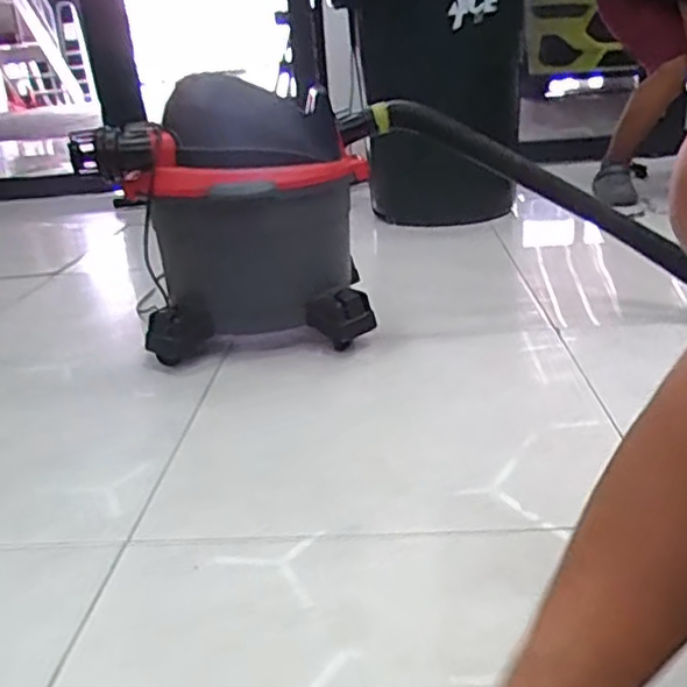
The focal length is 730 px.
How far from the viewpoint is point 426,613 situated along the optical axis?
0.69 meters

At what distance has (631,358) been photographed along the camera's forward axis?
1275 millimetres

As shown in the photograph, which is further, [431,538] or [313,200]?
[313,200]

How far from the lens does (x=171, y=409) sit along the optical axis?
115.9cm

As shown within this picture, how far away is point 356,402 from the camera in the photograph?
1.15 meters

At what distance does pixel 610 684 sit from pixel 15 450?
967mm

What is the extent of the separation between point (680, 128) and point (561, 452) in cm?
208.8

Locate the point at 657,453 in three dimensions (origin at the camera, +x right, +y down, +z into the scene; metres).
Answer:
(0.146, 0.051, 0.340)

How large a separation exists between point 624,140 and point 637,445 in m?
2.29

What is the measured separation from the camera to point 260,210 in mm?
1189

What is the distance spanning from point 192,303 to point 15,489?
1.414ft

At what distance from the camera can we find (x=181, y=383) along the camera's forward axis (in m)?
1.23

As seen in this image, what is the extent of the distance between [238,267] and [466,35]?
109.0cm

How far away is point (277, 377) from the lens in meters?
1.23

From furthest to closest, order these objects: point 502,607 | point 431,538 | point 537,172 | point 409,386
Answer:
point 537,172, point 409,386, point 431,538, point 502,607

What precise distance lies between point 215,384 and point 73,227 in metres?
1.83

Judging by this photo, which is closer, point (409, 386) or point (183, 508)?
point (183, 508)

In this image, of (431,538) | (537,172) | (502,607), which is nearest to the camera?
(502,607)

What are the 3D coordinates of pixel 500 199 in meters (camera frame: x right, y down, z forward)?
(0.458, -0.420, 2.143)

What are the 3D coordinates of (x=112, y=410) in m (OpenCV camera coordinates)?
(-0.369, 0.107, 1.171)

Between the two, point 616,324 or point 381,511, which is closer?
point 381,511

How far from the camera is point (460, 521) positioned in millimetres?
827

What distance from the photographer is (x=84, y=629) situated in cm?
69.0
